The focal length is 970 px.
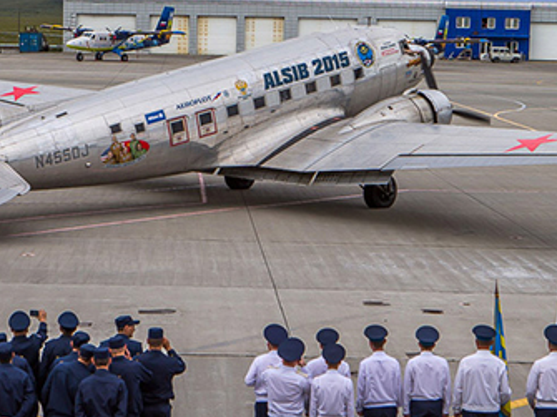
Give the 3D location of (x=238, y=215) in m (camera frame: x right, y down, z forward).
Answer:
(-1.07, 0.18, 25.93)

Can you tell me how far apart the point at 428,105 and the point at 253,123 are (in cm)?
574

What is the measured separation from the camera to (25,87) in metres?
32.8

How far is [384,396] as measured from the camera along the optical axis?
11039 millimetres

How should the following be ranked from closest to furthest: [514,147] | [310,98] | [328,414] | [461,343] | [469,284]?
[328,414]
[461,343]
[469,284]
[514,147]
[310,98]

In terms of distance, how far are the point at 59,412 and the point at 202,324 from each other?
596 cm

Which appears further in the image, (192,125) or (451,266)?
(192,125)

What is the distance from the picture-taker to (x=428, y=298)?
60.4ft

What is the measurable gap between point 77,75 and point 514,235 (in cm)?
5242

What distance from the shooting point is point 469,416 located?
11.1 meters

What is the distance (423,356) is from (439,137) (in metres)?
15.3

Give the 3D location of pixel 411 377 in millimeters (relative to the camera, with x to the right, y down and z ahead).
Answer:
(1511, 1930, 11181)

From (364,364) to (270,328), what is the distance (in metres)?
1.15

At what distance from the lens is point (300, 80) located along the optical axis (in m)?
28.1

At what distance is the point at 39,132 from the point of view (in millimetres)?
22860

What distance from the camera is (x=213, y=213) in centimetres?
2601

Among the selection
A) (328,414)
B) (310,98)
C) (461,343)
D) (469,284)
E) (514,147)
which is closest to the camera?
(328,414)

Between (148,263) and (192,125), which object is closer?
(148,263)

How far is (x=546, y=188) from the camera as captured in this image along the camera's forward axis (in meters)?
31.5

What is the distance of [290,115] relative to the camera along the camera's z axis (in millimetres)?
27821

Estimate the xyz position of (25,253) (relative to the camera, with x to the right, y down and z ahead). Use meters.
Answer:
(-5.45, 0.97, 20.69)

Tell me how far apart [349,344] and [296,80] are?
13836 mm

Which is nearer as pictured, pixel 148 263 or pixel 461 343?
pixel 461 343
